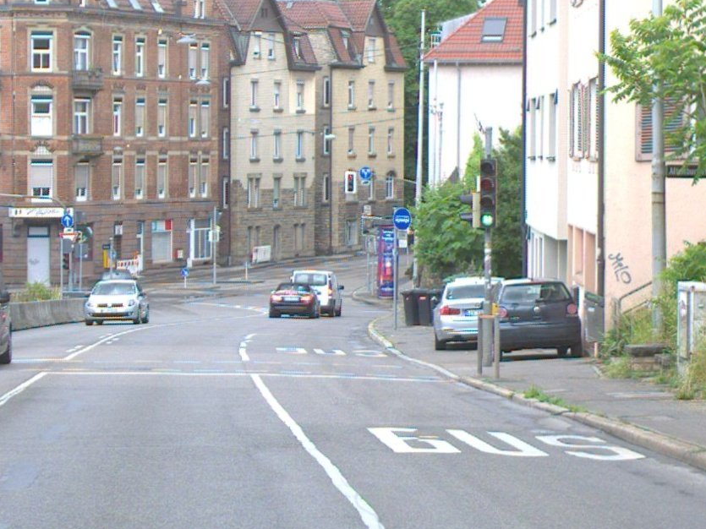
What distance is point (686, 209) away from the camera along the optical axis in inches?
1701

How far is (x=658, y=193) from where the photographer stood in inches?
1914

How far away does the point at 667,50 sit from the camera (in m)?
42.1

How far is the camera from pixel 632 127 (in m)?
48.6

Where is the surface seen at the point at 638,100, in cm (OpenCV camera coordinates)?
(477, -272, 4861)

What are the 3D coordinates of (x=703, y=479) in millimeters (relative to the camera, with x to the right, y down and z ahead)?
(2811, 1712, 23299)

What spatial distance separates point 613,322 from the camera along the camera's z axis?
47729 mm

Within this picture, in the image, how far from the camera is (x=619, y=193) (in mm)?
52087

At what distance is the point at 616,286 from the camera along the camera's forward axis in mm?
53293

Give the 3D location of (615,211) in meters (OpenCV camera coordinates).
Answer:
(4.72, -0.94, 52.39)

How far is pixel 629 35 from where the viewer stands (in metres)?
48.6

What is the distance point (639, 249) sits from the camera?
4871 cm
